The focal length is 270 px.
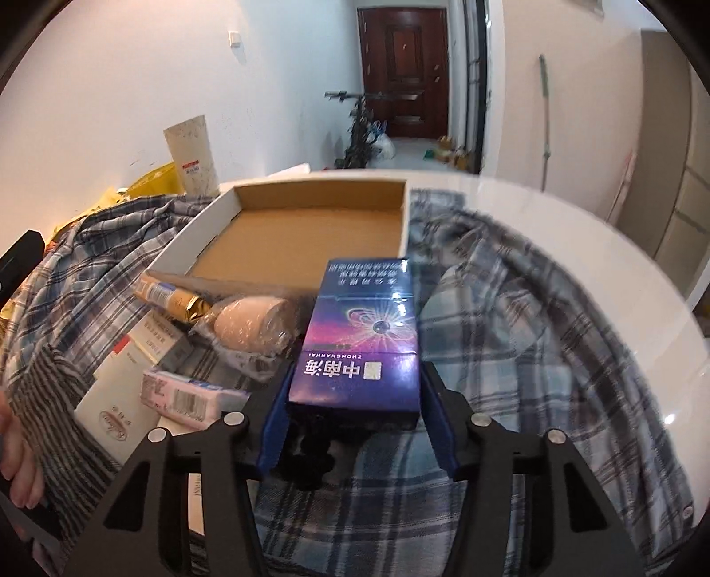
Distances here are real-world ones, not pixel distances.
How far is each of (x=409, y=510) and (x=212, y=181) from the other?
537 millimetres

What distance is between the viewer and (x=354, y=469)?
117mm

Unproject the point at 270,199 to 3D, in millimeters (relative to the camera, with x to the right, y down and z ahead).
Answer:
(-109, -129, 334)

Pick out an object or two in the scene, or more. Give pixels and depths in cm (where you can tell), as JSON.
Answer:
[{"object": "white table", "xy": [599, 249]}, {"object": "pink packet", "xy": [186, 390], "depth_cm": 10.4}, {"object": "plaid shirt", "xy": [510, 311], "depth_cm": 18.0}, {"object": "open cardboard tray", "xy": [306, 195], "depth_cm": 32.1}, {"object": "gold tube", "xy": [175, 300], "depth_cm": 15.8}, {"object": "wrapped pale roll", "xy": [249, 326], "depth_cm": 14.9}]

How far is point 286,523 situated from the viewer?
0.338 ft

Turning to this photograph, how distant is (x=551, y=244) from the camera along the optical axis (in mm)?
273

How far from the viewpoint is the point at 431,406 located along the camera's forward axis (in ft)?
0.28

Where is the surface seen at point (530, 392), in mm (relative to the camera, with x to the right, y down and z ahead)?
(113, 61, 140)

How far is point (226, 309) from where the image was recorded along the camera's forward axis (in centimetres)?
15.8

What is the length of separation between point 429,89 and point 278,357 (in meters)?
4.09

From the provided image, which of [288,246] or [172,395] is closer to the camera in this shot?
[172,395]

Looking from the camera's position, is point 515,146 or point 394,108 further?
point 394,108

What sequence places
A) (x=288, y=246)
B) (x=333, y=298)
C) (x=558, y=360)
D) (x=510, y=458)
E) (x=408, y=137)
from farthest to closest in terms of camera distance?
(x=408, y=137), (x=288, y=246), (x=558, y=360), (x=333, y=298), (x=510, y=458)

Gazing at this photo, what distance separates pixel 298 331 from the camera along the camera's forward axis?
16.1 centimetres

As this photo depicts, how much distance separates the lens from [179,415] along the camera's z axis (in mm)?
100

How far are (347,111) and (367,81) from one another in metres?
1.01

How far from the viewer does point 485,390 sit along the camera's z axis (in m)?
0.15
